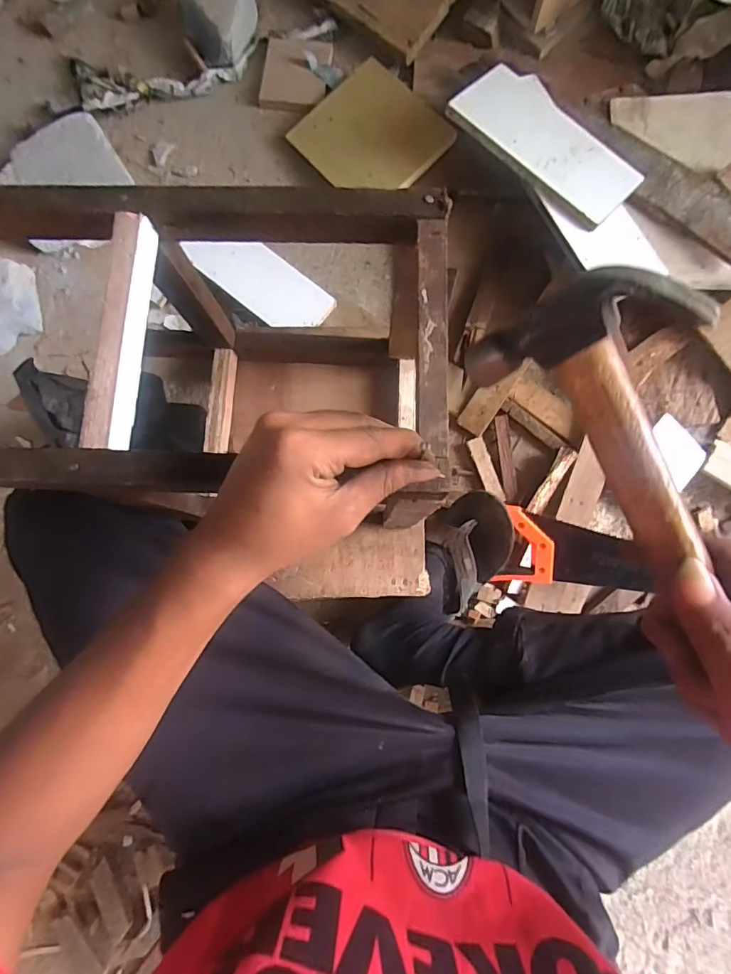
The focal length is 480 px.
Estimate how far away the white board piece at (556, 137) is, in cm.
72.7
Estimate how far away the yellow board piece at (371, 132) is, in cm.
80.8
